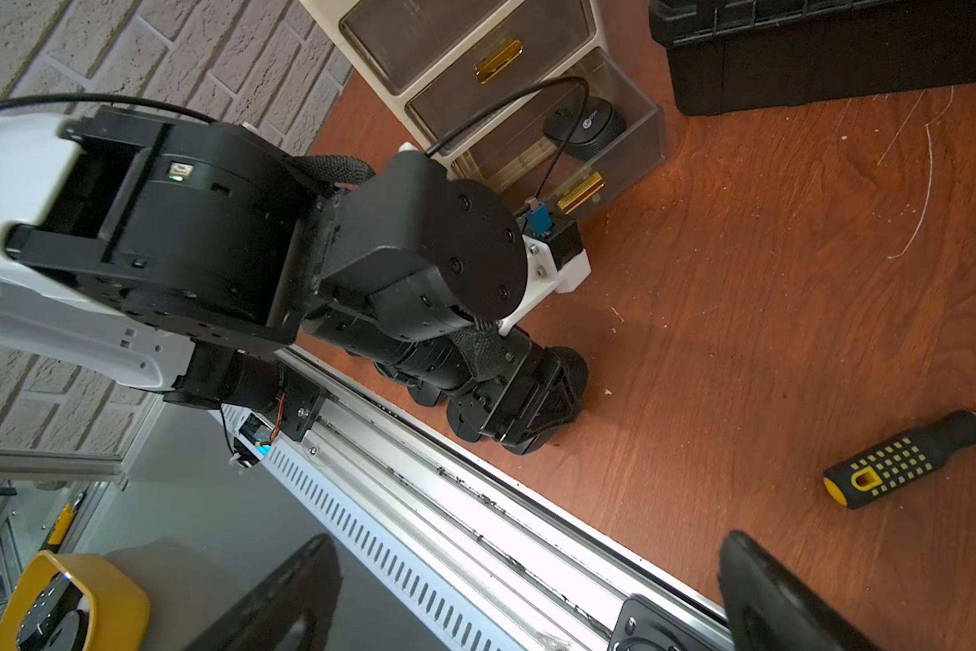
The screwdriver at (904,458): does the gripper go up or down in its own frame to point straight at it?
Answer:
Down
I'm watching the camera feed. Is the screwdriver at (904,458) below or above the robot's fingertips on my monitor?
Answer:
Above
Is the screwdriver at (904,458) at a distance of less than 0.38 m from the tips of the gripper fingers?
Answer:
Yes
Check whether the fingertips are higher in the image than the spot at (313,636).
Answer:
Yes
